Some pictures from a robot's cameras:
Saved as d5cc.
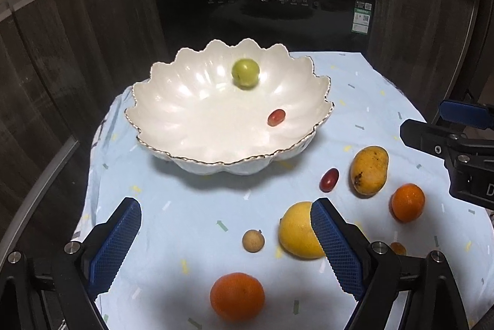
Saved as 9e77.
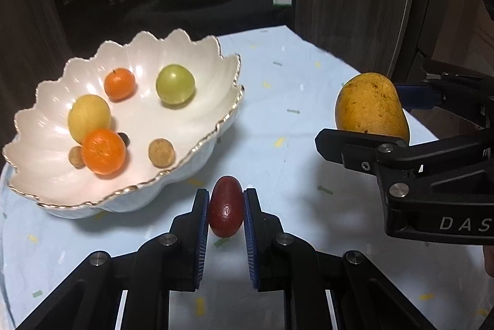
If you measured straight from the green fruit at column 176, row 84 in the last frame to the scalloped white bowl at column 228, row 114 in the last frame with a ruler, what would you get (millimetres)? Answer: 104 mm
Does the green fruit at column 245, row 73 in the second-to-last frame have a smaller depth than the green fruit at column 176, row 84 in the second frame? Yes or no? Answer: no
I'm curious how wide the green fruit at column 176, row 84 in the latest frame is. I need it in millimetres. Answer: 46 mm
